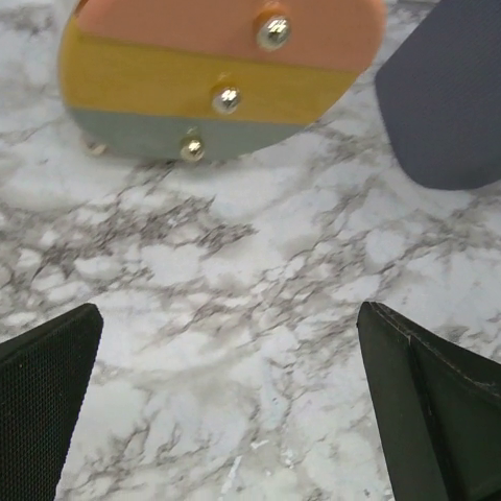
In this image, how far are the gripper's fingertips from the shiny knob @ (275, 31)? Roughly is fine. Reply in plain English.
The gap is 198 millimetres.
